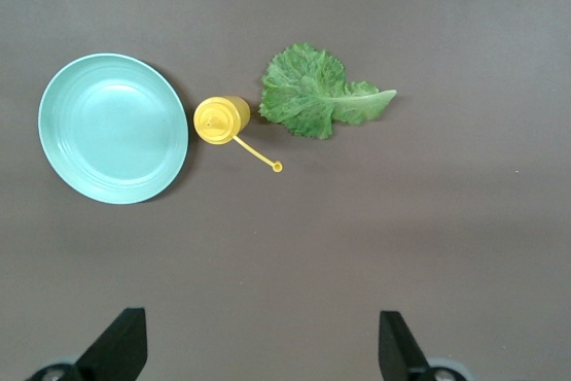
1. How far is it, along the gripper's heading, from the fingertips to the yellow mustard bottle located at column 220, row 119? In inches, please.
9.5 in
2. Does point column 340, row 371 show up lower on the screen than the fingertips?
yes
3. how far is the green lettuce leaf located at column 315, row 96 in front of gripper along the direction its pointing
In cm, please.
37.0 cm
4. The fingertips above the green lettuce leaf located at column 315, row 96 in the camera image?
no
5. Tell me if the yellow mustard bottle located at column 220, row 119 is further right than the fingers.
no
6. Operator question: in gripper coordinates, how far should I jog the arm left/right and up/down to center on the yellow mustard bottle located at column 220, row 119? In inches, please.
left 2.3 in, up 3.4 in
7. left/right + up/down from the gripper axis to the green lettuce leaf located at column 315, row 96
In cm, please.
right 4.4 cm, up 12.0 cm
